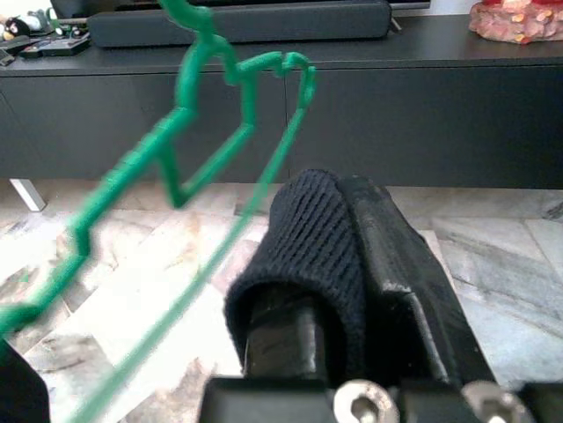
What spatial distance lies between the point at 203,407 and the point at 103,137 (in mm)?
1045

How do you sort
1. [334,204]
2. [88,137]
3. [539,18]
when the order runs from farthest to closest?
[88,137] > [539,18] > [334,204]

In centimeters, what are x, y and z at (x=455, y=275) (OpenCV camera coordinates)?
(45.9, 18.8, 96.2)

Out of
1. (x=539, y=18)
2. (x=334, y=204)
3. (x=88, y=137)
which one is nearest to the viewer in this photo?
(x=334, y=204)

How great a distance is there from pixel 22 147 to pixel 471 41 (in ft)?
3.972

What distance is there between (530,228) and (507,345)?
1.419ft

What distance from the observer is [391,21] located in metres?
0.891

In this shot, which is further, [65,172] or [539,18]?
[65,172]

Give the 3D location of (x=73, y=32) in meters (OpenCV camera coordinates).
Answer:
(-0.641, -0.524, 1.078)

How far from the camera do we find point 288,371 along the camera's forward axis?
66 mm

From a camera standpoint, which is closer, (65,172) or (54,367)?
(54,367)

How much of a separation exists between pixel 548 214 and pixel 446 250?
14.86 inches

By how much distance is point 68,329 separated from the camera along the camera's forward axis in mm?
915

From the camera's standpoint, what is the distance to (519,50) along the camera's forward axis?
0.752 meters

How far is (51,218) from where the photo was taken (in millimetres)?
1253

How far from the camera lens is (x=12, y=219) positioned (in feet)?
4.153

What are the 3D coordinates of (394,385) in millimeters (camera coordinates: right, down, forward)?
(24, 40, 78)

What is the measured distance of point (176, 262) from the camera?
106.1 centimetres

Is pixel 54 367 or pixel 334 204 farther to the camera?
pixel 54 367

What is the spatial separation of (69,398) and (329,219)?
0.965 meters

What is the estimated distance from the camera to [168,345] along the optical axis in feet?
2.826

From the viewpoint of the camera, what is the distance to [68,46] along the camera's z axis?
36.92 inches

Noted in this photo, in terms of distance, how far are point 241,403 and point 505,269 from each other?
1105mm
